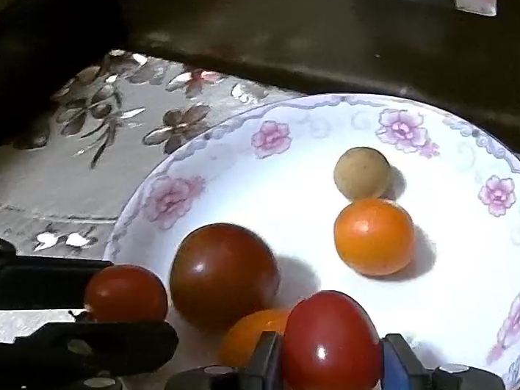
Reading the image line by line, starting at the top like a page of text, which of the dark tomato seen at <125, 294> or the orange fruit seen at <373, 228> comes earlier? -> The orange fruit.
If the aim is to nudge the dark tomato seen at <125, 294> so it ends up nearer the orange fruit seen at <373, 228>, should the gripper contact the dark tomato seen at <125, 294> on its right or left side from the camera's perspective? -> Left.
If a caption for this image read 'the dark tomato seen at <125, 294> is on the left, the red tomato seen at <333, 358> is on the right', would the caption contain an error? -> No.
